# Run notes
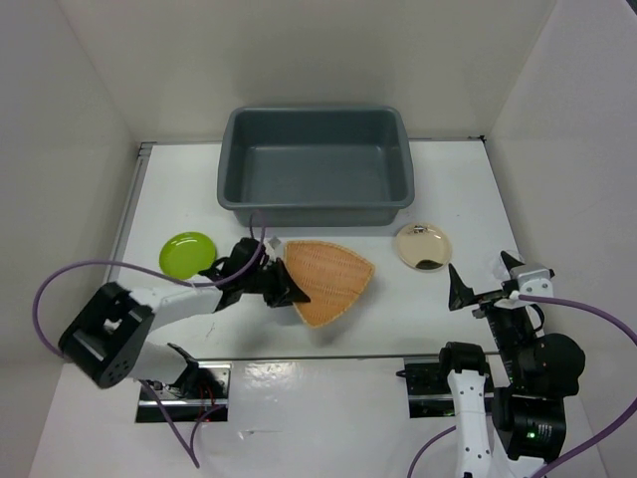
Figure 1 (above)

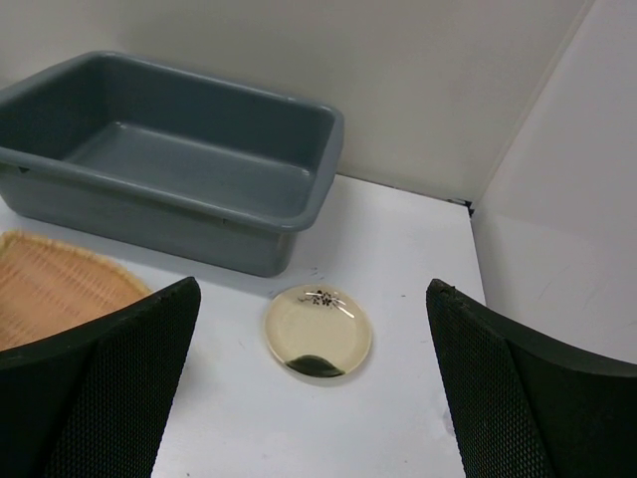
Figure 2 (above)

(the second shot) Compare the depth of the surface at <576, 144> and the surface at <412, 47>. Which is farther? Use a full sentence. For the surface at <576, 144> versus the surface at <412, 47>, the deeper object is the surface at <412, 47>.
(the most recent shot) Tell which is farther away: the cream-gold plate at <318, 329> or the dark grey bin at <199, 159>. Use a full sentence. Of the cream-gold plate at <318, 329> and the dark grey bin at <199, 159>, the more distant from the viewpoint is the dark grey bin.
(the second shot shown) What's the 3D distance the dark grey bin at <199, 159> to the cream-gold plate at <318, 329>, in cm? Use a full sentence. The 3D distance between the dark grey bin at <199, 159> and the cream-gold plate at <318, 329> comes to 44.4 centimeters.
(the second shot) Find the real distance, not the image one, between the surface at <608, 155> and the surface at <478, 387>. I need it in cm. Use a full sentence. In the real scene, the surface at <608, 155> and the surface at <478, 387> are separated by 51.5 centimeters, point to point.
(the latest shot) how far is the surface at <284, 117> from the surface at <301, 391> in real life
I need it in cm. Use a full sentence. Measured point to point, the surface at <301, 391> and the surface at <284, 117> are 51.5 centimeters apart.
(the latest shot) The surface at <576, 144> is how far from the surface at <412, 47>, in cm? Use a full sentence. Measured point to point, the surface at <412, 47> and the surface at <576, 144> are 31.3 centimeters apart.
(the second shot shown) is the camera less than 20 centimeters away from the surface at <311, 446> No.
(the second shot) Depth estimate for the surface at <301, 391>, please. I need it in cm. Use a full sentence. The surface at <301, 391> appears at a camera distance of 48.4 centimeters.
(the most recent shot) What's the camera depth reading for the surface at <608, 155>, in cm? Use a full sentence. The camera is separated from the surface at <608, 155> by 48.2 centimeters.
